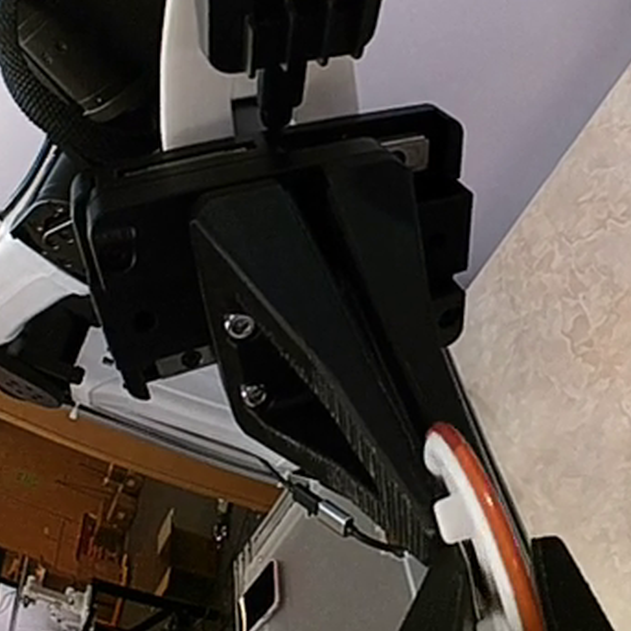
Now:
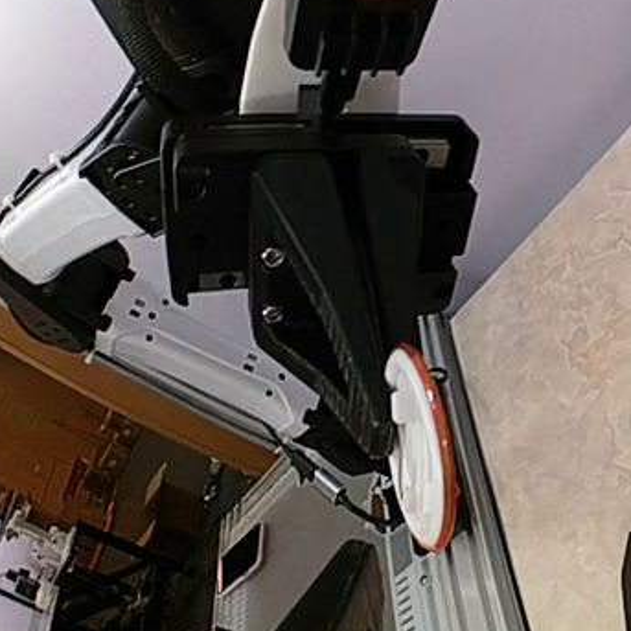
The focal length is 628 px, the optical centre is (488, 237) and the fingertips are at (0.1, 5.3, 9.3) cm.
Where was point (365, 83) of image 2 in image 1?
[313, 78]
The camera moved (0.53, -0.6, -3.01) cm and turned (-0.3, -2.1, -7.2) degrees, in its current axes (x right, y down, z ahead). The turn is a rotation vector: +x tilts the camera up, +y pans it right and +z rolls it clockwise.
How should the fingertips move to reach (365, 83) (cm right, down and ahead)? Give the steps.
Same point in image 1: (313, 78)
Lens distortion: too large to triangulate
Depth: about 18.2 cm
Right of the camera: about -3.7 cm
Down from the camera: about -4.6 cm
From the fingertips = (right, down, depth) - fingertips = (-3.7, -4.6, 18.2) - (0.1, 5.3, 9.3) = (-3.8, -9.9, 8.9) cm
Between the fingers? no
